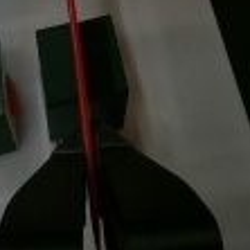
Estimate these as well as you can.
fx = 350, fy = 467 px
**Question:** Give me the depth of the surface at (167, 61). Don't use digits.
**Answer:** Twenty centimetres.

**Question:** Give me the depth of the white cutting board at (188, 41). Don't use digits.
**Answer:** Twenty centimetres.

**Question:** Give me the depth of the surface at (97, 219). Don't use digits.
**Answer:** Twelve centimetres.

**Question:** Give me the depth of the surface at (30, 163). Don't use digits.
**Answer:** Seventeen centimetres.

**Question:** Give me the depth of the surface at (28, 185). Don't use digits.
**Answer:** Nine centimetres.

